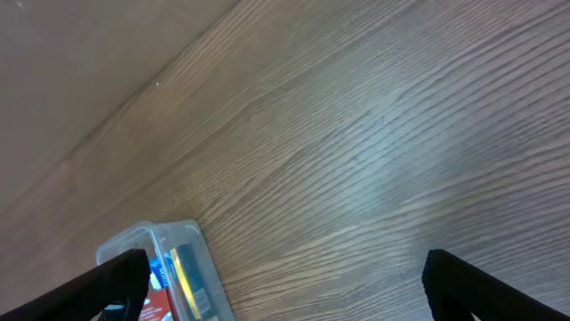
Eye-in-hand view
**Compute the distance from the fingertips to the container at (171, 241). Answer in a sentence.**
From the end effector fingertips to the container at (171, 241) it is 36.3 centimetres.

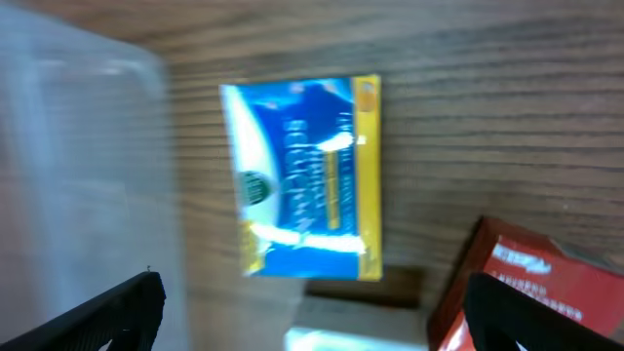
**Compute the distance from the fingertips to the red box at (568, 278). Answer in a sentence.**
From the end effector fingertips to the red box at (568, 278) it is 14.6 centimetres.

